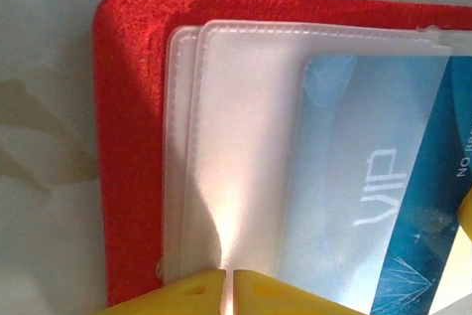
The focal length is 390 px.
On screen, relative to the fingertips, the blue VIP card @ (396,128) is higher.
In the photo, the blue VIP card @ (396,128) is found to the right of the gripper.
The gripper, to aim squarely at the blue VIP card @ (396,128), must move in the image up.
